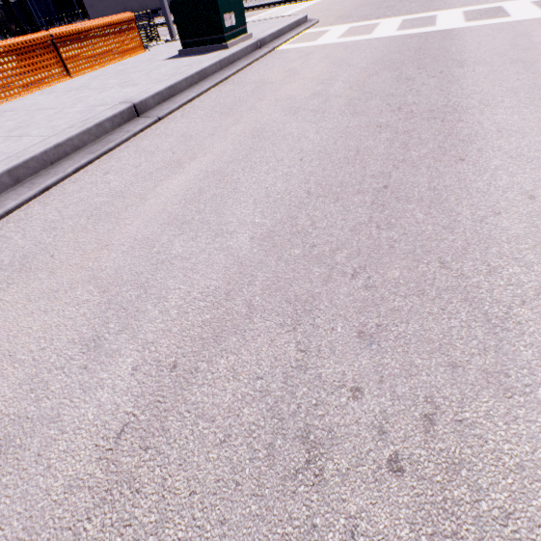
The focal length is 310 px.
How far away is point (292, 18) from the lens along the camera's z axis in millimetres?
10254

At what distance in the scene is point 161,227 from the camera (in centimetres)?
250

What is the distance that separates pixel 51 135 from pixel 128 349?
399 cm

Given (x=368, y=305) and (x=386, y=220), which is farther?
(x=386, y=220)

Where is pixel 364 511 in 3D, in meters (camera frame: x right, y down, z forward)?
(0.31, 0.80, 1.04)

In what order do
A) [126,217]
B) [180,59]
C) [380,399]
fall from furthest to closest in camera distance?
1. [180,59]
2. [126,217]
3. [380,399]

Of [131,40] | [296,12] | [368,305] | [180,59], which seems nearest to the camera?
[368,305]

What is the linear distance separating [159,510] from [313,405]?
2.24ft

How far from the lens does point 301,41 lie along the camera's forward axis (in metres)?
8.26

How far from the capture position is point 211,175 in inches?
121

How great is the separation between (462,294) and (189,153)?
10.3 ft

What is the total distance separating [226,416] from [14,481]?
89cm

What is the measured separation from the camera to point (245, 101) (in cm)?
483

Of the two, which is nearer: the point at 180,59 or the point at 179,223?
the point at 179,223

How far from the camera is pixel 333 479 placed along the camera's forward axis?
1117 mm

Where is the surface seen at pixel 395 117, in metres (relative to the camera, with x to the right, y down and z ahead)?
(1.40, -1.72, 3.46)

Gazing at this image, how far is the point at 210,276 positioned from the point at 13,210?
8.61ft

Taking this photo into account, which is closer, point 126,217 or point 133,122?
point 126,217

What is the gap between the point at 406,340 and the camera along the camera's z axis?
147 centimetres

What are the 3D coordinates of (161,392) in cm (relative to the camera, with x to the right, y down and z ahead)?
(-51, 57, 145)

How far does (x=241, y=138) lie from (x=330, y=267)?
250 cm

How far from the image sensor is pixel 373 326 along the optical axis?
1.55m

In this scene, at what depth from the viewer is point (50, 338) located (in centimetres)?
180
